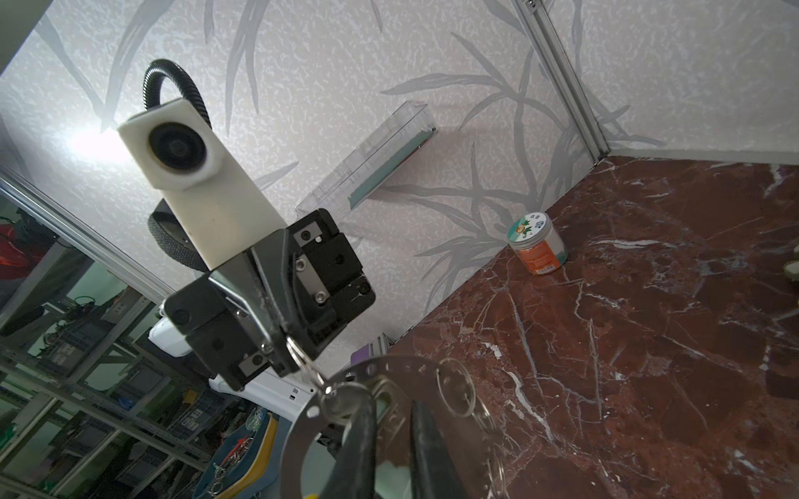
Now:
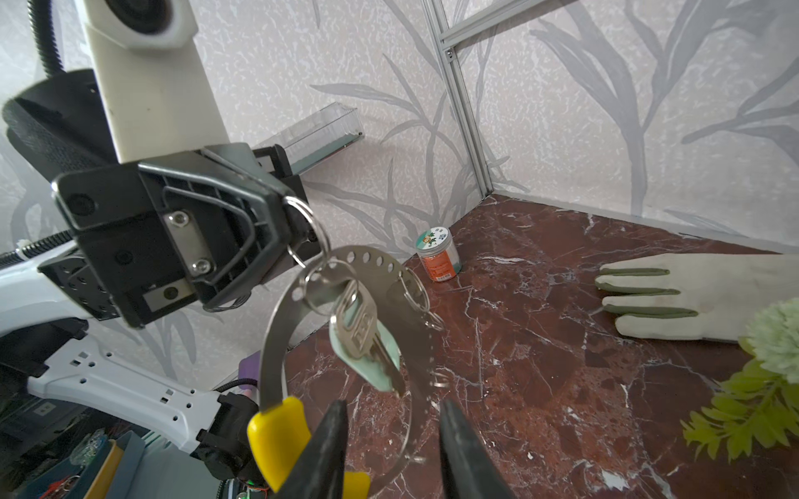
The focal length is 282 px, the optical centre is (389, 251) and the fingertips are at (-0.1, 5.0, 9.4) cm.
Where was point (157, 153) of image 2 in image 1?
[226, 257]
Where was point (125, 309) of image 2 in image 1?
[228, 375]
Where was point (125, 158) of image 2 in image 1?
[208, 262]
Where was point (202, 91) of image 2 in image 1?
[249, 192]
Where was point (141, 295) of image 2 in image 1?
[237, 365]
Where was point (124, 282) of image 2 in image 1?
[223, 361]
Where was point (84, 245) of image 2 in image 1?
[190, 342]
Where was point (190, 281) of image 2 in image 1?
[264, 355]
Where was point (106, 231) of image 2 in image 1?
[202, 328]
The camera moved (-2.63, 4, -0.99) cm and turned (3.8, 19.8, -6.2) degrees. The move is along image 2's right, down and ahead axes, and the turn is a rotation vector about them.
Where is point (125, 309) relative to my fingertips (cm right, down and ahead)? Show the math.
Match in image 1: (228, 375)
Lens distortion: small
With the camera's turn undone = (228, 375) rotated by (-3.8, -19.8, 6.2) degrees = (26, 416)
Shift in y = 416 - 309 = 107 px
Pixels from centre = 416 - 251 = 165 px
Depth = (focal length × move down - pixels from centre × move ahead) / shift = (282 × 4 - 165 × (-0.99)) / 107 = (1128 - (-163.35)) / 107 = 1291.35 / 107 = 12.1 cm
Right of the camera ≈ -11.4 cm
Down from the camera ≈ 2.3 cm
From the fingertips = (right, down, depth) - fingertips = (-11.4, 2.3, 12.1) - (-0.1, 5.0, 9.4) = (-11.3, -2.7, 2.7) cm
Would closing now pinch that exact spot? no
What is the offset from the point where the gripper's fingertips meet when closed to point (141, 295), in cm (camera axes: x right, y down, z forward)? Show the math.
Match in image 1: (237, 365)
Lens distortion: small
With the camera's turn undone = (237, 365) rotated by (-3.8, -19.8, 6.2) degrees = (45, 400)
Shift in y = 400 - 295 = 105 px
Pixels from centre = 400 - 251 = 149 px
Depth = (focal length × move down - pixels from centre × move ahead) / shift = (282 × 4 - 149 × (-0.99)) / 105 = (1128 - (-147.51)) / 105 = 1275.51 / 105 = 12.1 cm
Right of the camera = (x - centre x) × depth / focal length = (141 - 389) × 12.1 / 282 = -10.6 cm
Down from the camera = (y - centre y) × depth / focal length = (295 - 251) × 12.1 / 282 = 1.9 cm
From the fingertips = (right, down, depth) - fingertips = (-10.6, 1.9, 12.1) - (-0.1, 5.0, 9.4) = (-10.5, -3.1, 2.7) cm
Would closing now pinch that exact spot? no
